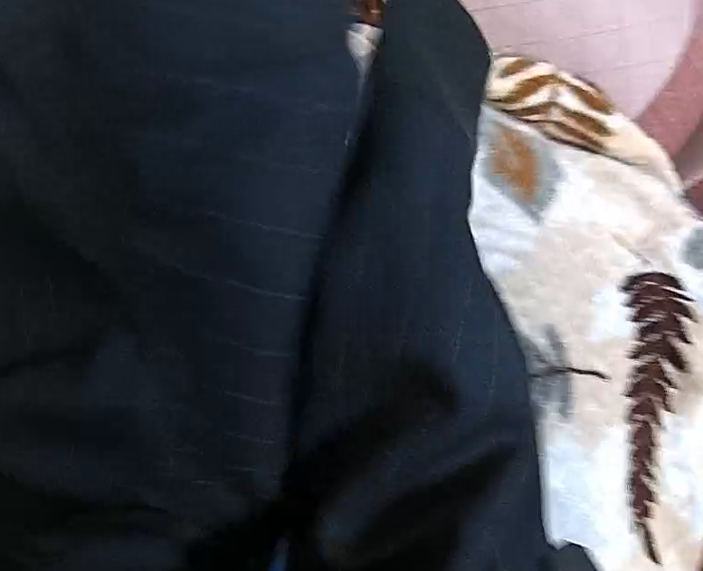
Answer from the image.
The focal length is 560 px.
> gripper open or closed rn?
Can't tell, no gripper clearly visible
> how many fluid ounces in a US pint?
16 fl oz
> Depth reading at the cream leaf-print blanket at x=618, y=306? No need to be exact. Answer in a sentence.
In camera coordinates, the cream leaf-print blanket at x=618, y=306 has a depth of 356mm.
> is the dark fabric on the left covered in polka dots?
No, it has thin, faint pinstripes rather than polka dots.
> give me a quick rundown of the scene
A dark pinstriped fabric, maybe a garment, fills most of the left and middle of the view. Behind it on the right is a cream, white and brown patterned fabric with leaf-like shapes. A pinkish surface shows in the top right corner.
